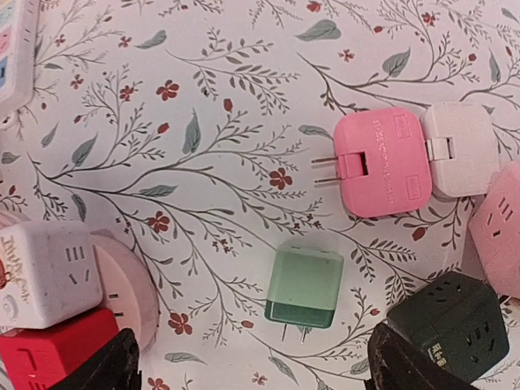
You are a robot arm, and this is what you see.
Forward gap along the gripper's axis between gripper tips and the green plug cube @ (x=304, y=289)? -> about 6.1 centimetres
how far r the fingers from the red cube @ (x=39, y=357) -> about 11.9 centimetres
hand lined up w/ the green plug cube @ (x=304, y=289) to within 2 centimetres? Answer yes or no. -> no
